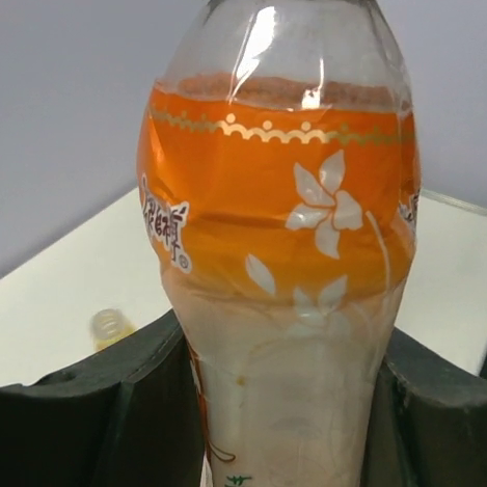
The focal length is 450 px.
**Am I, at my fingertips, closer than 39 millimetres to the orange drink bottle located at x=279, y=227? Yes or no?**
no

